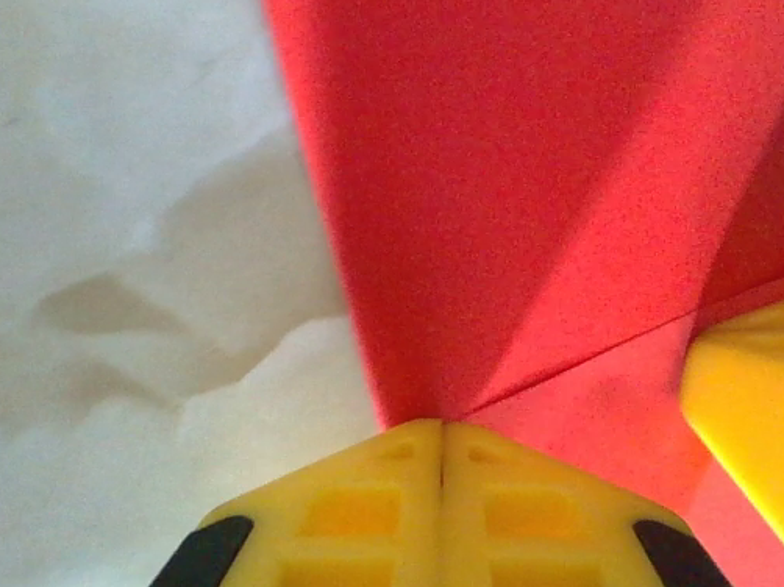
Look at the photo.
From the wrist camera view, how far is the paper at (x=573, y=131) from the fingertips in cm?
About 5.2 cm

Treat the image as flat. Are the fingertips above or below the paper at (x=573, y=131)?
Below

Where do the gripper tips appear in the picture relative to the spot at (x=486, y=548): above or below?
Above

